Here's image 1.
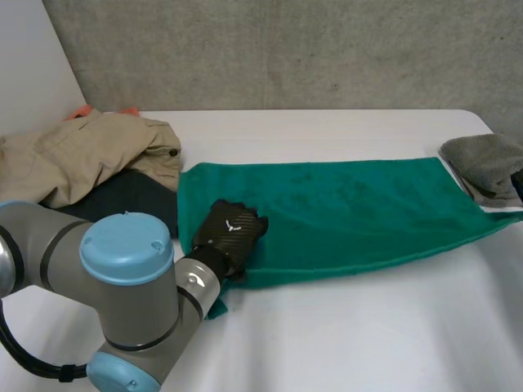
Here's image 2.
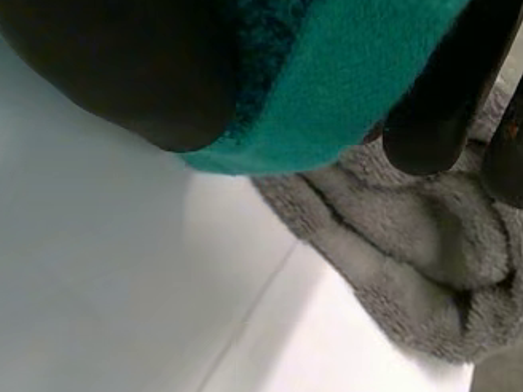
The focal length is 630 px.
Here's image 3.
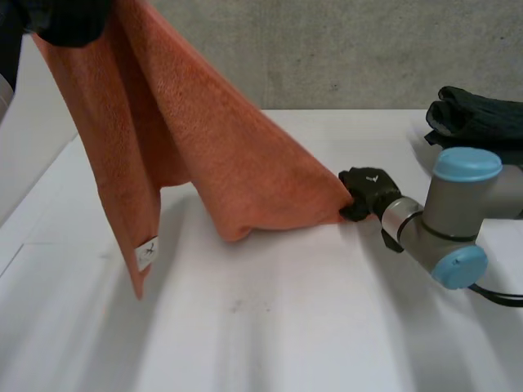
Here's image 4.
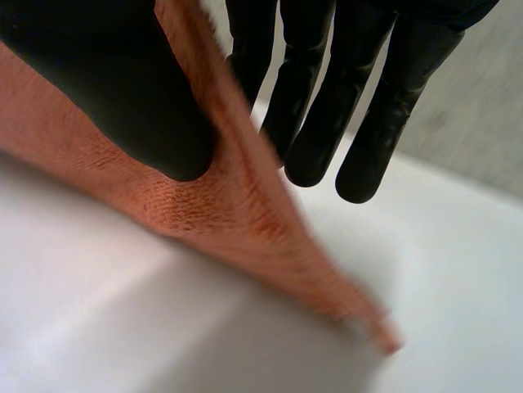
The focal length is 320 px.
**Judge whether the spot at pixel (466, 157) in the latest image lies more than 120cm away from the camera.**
nope

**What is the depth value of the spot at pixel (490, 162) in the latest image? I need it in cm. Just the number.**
47.3

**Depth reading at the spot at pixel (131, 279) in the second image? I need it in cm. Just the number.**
22.7

